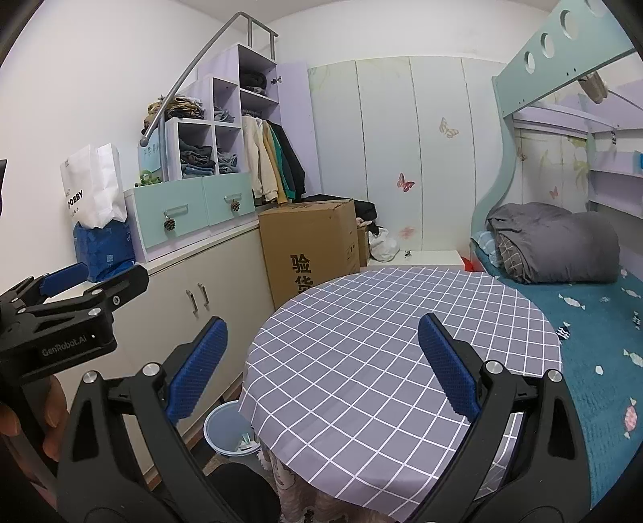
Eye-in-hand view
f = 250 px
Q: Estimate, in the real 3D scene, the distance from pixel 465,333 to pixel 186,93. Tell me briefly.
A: Around 1602mm.
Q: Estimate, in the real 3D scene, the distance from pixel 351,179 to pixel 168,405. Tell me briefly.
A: Around 1795mm.
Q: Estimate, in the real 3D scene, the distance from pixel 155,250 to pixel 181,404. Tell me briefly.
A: Around 978mm.
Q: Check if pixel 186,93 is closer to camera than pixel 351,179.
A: Yep.
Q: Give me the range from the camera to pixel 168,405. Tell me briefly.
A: The depth is 53mm.
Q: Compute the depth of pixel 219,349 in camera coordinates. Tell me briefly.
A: Looks like 95mm.
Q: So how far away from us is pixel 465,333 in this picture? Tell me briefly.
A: Looks like 351mm.
